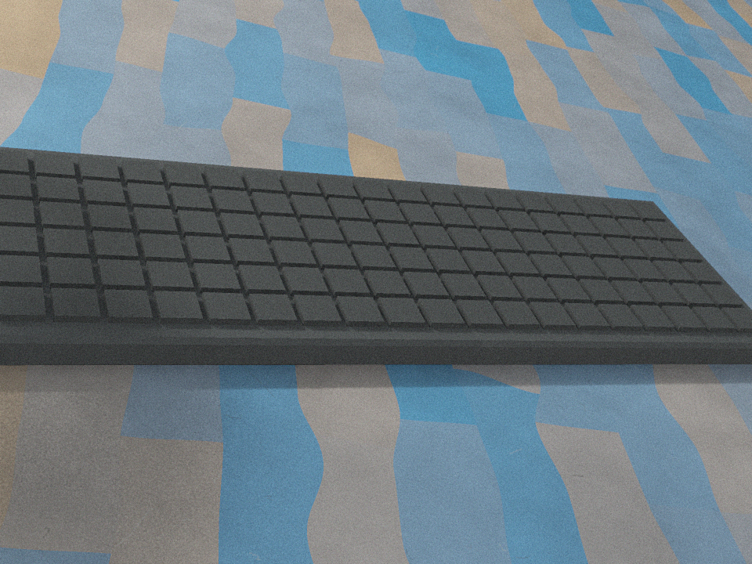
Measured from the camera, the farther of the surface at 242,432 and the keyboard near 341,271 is the keyboard near 341,271.
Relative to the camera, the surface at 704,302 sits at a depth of 51 cm.
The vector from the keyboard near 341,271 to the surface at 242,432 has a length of 10 cm.
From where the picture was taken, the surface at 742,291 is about 57 cm away.
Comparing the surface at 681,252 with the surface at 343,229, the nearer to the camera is the surface at 343,229.
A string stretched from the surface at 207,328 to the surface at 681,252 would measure 28 cm.
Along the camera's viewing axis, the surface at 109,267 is 39 cm out.
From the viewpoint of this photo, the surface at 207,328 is 38 cm away.
